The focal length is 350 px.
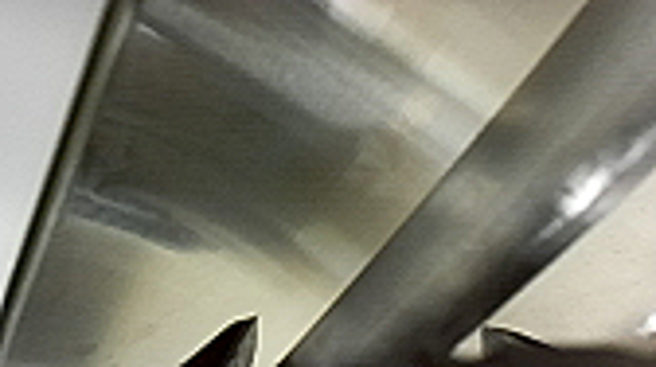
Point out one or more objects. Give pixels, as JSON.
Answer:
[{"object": "dishwasher", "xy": [322, 185]}]

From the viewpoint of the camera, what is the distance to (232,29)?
0.450 feet

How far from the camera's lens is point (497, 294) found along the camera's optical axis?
0.14 metres

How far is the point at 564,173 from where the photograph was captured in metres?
0.13

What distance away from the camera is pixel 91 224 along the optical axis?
176 millimetres

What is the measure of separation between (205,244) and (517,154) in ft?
0.56

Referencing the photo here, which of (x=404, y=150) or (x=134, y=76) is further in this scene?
(x=404, y=150)

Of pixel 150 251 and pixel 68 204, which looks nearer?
pixel 68 204

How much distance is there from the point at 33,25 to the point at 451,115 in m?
0.18

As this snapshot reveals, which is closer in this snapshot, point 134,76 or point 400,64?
point 134,76

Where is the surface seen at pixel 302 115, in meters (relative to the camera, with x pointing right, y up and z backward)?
(-0.012, 0.033, -0.173)

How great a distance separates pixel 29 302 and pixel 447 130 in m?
0.25

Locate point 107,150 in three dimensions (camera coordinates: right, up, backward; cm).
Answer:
(-9.5, 1.4, -15.2)

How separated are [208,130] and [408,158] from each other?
0.358ft

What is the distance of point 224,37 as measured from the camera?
0.14 metres

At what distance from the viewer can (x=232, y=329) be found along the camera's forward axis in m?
0.10

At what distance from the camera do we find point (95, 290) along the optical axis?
0.698ft

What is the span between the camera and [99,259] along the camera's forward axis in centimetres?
19.5
